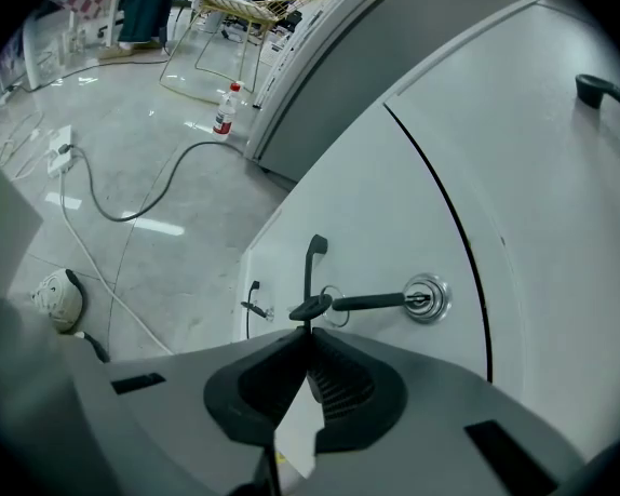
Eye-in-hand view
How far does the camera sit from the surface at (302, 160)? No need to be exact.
55 cm from the camera.
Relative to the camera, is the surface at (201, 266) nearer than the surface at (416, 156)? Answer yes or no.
No
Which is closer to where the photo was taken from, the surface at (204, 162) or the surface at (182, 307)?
That would be the surface at (182, 307).
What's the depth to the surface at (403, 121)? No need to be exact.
Estimated at 9 cm.
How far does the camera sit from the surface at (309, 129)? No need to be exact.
44 cm or so.
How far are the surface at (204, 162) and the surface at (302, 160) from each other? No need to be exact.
Looks like 35 cm.
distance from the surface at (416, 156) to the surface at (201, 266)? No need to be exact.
That's roughly 47 cm.
